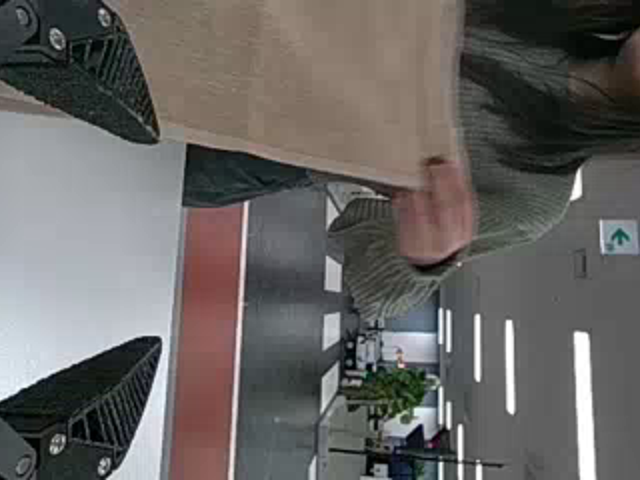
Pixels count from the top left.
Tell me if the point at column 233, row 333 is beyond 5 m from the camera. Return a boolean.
False

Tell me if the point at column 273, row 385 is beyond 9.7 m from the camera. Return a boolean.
False

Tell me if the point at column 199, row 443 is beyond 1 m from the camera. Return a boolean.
True

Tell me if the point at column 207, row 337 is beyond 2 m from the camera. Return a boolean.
True

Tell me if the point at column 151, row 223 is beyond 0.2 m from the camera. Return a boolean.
True

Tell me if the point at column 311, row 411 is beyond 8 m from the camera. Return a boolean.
False

